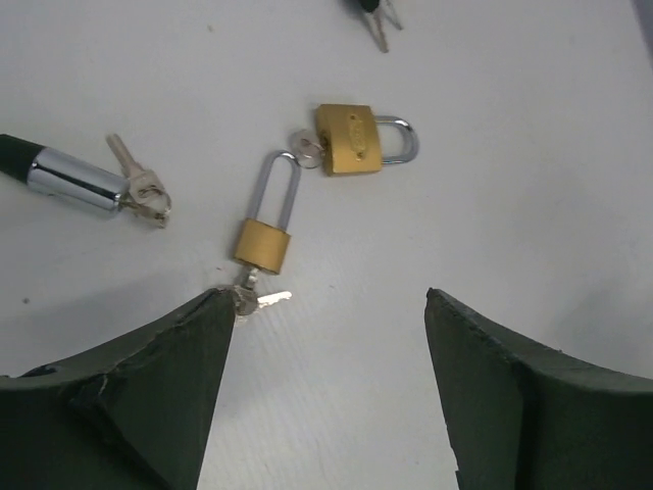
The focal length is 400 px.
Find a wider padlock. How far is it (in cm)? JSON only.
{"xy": [349, 140], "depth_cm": 26.8}
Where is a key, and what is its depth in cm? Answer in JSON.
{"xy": [249, 296], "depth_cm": 23.6}
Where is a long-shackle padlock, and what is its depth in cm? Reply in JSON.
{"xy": [263, 245], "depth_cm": 23.5}
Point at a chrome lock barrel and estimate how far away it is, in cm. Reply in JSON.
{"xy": [77, 181], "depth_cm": 19.1}
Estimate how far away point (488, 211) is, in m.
0.346
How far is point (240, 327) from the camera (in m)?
0.238
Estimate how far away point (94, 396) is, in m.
0.064
